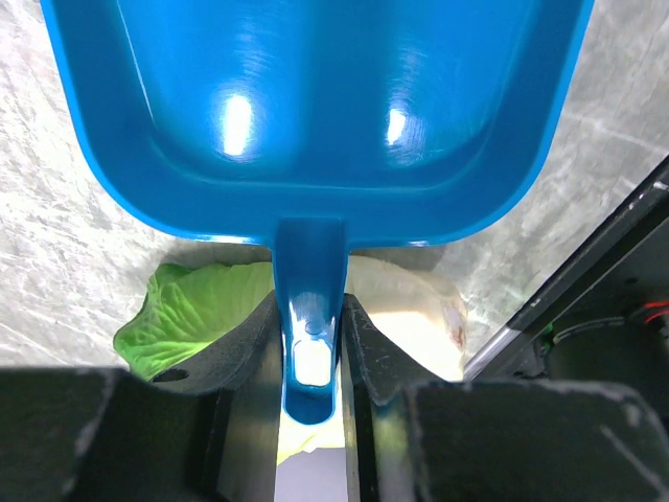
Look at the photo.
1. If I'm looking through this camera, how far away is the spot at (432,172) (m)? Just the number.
0.124
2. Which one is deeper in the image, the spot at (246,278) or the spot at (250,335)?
spot at (246,278)
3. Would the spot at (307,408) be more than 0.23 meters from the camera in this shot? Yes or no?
no
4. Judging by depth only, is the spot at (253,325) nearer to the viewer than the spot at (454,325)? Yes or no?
yes
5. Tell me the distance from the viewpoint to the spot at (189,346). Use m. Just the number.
0.190
